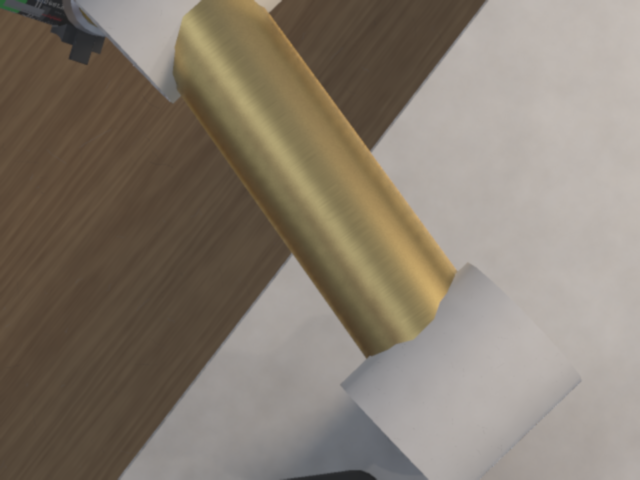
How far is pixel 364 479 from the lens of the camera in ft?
5.941

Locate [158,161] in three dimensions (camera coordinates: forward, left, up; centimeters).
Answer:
(251.1, 19.8, 9.6)

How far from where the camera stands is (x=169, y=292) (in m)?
2.504

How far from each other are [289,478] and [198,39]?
2.102 ft

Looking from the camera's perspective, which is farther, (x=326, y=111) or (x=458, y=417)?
(x=326, y=111)

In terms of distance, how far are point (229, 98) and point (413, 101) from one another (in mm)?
588

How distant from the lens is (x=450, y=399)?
1185 millimetres

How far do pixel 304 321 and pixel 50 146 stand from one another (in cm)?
77.8

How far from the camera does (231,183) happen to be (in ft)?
8.234

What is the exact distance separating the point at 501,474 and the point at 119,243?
823 mm

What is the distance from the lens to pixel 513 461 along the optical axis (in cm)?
182.2

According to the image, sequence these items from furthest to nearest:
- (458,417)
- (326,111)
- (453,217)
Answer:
(453,217) > (326,111) > (458,417)

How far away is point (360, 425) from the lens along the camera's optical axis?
5.980ft

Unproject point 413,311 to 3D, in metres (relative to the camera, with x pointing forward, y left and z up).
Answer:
(1.211, -0.055, -0.042)

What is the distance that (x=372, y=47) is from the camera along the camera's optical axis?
8.257ft

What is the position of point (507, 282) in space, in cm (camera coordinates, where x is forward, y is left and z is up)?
(182.8, -16.8, -3.8)

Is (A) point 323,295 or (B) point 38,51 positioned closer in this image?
(A) point 323,295

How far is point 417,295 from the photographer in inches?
47.76

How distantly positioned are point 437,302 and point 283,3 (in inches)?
53.18

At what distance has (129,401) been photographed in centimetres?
249.9

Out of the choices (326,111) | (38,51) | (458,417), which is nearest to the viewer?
(458,417)

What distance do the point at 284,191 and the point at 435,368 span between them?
0.149 meters
